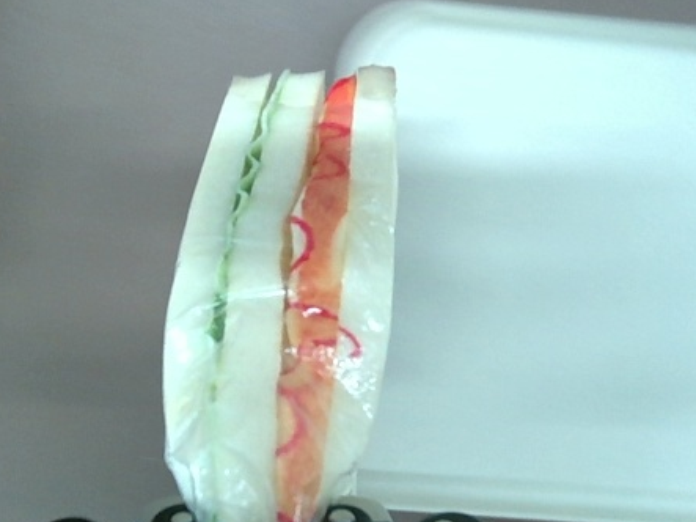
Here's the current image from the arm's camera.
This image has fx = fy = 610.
Find the real distance, not the image one, between the sandwich at (282, 330) and the tray at (596, 250). (Unit: cm)
=> 24.0 cm.
In the actual world, the surface at (632, 96) is how far from the surface at (52, 151) (cm)?
=> 27.5 cm.
How much distance lies between the surface at (580, 343) and the surface at (365, 230), point to point (cm)?
=> 24.0 cm.
